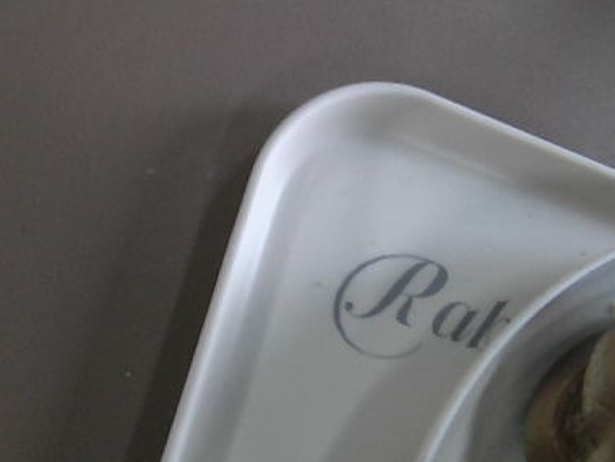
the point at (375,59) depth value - 7.8 inches
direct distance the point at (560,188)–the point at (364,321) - 2.6 inches
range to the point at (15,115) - 6.7 inches
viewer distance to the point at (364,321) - 7.2 inches
